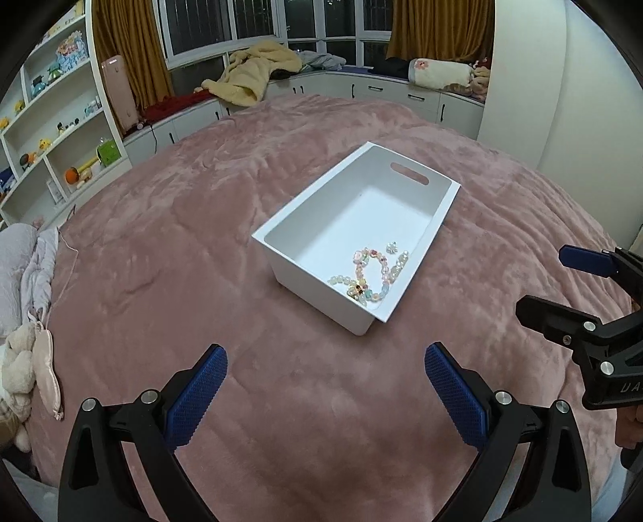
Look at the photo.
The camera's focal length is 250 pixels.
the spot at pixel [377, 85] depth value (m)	1.470
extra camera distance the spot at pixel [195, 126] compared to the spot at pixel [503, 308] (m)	0.910
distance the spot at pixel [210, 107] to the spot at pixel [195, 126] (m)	0.165
